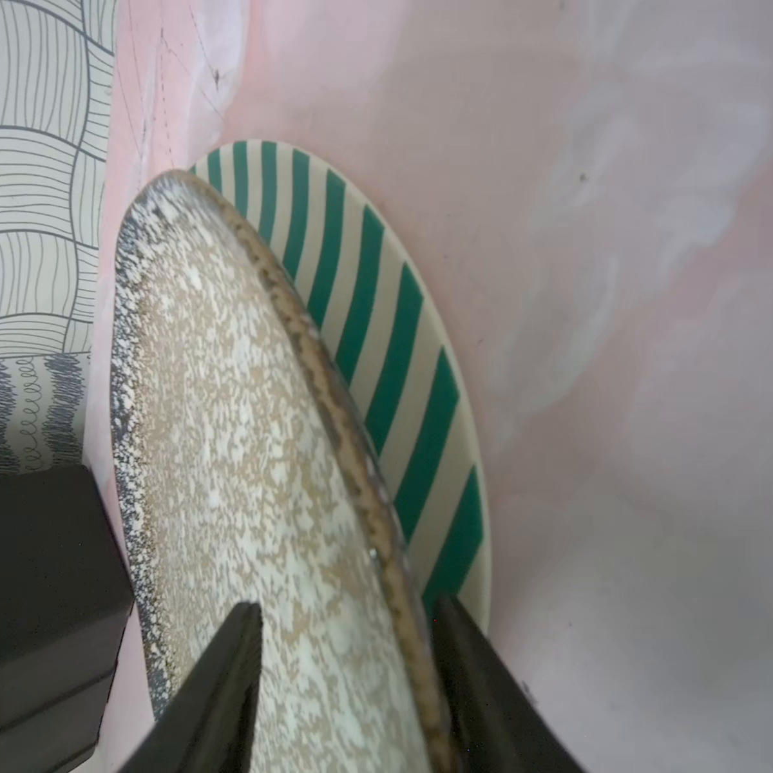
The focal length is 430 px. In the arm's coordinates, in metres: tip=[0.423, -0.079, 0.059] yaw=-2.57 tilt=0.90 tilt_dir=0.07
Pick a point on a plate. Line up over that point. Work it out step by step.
Plate: pixel (443, 497)
Going straight down, the gripper lands at: (423, 578)
Offset right in the picture ≈ 0.003 m
Offset up in the picture ≈ 0.021 m
Picture right, in the arm's axes = (cos(yaw), sin(yaw)) = (cos(-2.57), sin(-2.57)) = (-0.841, -0.541)
Picture up, in the arm's axes = (-sin(yaw), cos(yaw)) = (0.541, -0.841)
Move = offset right · picture right + offset up · picture up = 0.003 · (-0.841, -0.541) + 0.021 · (0.541, -0.841) = (0.009, -0.019) m
Goal = tip + move = (0.423, -0.079) + (0.009, -0.019) = (0.432, -0.098) m
Distance to move = √(0.009² + (-0.019)²) = 0.021 m
Lined up already (within 0.02 m)? 0.021 ≥ 0.02, so no
